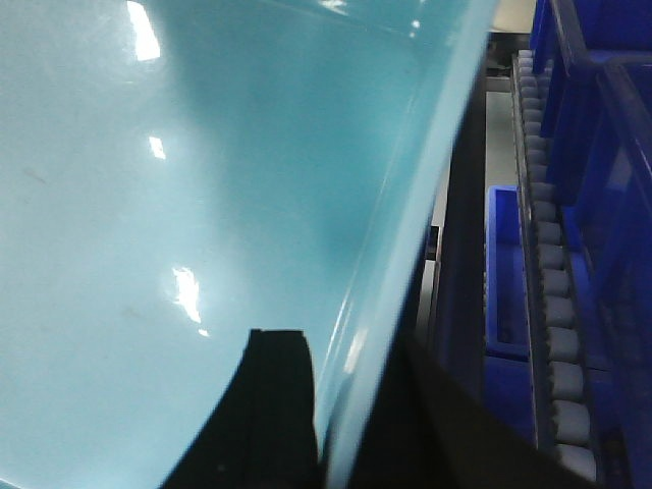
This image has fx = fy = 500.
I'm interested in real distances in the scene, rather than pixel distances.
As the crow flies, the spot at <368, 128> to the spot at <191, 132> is 67 millimetres.
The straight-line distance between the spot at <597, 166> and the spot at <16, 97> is 449 millimetres.
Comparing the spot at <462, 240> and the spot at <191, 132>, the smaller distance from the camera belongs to the spot at <191, 132>.
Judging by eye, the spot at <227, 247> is 184 millimetres from the camera.
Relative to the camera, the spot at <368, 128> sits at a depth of 186 millimetres.
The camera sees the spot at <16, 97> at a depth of 189 millimetres.
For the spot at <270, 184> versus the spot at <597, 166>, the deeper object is the spot at <597, 166>.
